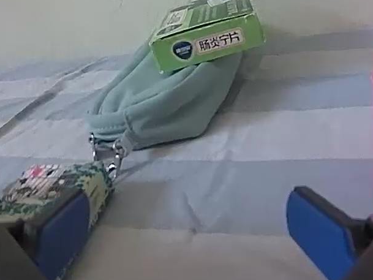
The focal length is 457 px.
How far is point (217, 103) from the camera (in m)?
0.317
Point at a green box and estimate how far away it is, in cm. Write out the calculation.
Location: (207, 36)
Endpoints: (150, 47), (256, 14)
Apparent size = √((256 − 150)² + (47 − 14)²) = 111 px
Physical size ≈ 7.9 cm
Depth = focal length × physical size ÷ apparent size = 457 × 7.9 ÷ 111 = 32.5 cm
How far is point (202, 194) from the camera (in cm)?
23.9
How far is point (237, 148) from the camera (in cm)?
27.4
